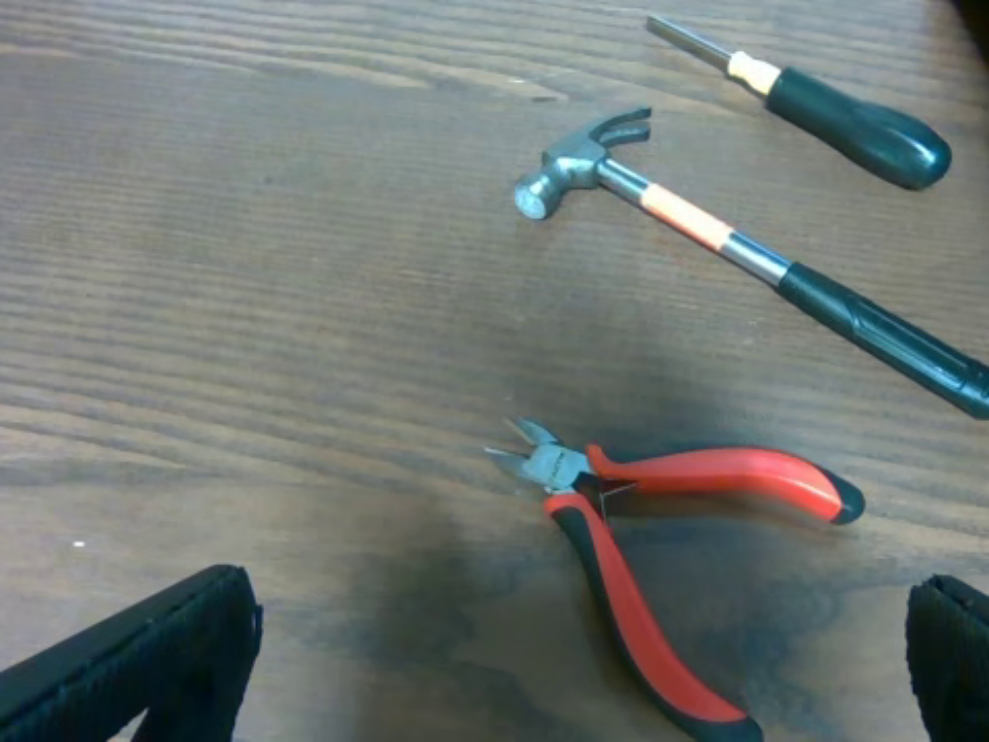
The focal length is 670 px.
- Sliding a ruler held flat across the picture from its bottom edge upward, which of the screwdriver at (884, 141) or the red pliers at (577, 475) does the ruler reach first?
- The red pliers
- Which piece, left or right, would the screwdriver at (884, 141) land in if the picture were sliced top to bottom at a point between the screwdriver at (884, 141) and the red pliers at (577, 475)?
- Right
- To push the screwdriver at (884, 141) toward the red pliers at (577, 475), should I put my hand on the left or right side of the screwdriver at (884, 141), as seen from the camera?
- Right
